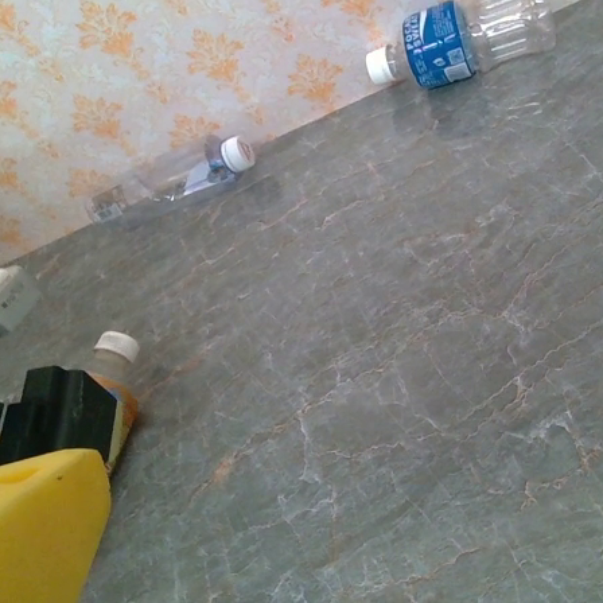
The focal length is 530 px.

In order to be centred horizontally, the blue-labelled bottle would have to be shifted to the left.
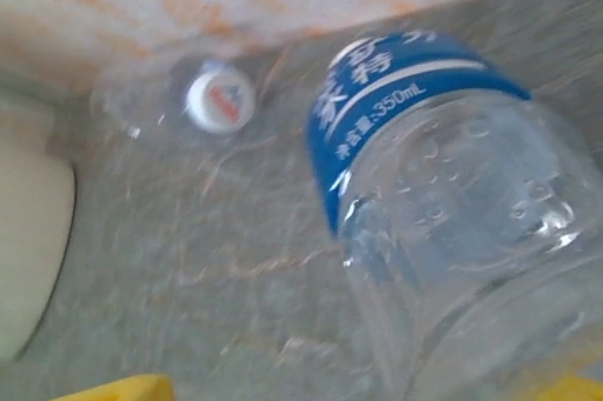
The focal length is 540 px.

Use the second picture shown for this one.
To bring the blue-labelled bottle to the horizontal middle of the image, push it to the left.
